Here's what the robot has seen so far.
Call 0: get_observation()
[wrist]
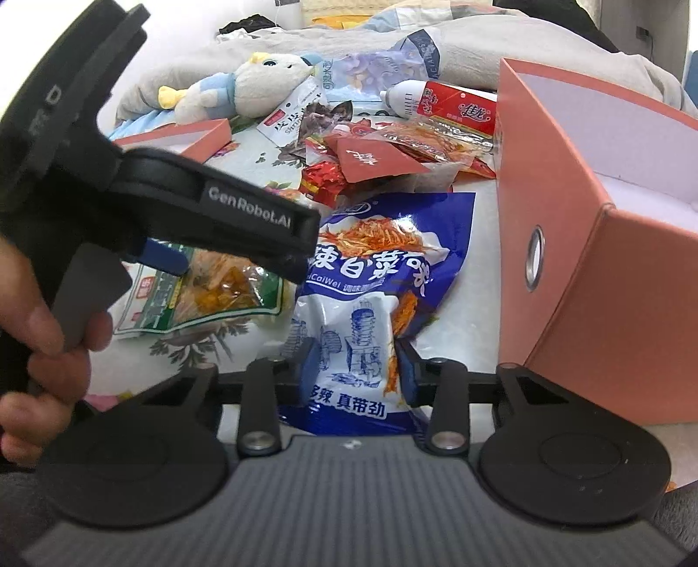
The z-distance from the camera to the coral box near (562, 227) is 3 inches.
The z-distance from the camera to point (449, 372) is 3 inches.
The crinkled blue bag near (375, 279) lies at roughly 6 inches from the camera.
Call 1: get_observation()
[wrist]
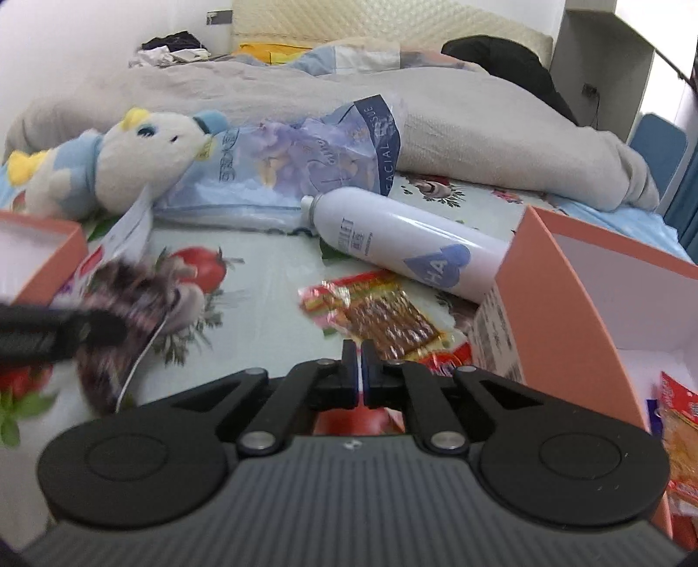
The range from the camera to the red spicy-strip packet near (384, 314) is 10 inches.
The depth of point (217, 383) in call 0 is 3 inches.
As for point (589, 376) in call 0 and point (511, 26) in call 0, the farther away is point (511, 26) in call 0.
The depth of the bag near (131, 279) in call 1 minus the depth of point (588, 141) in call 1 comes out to -14 inches.
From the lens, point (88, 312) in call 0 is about 4 inches away.
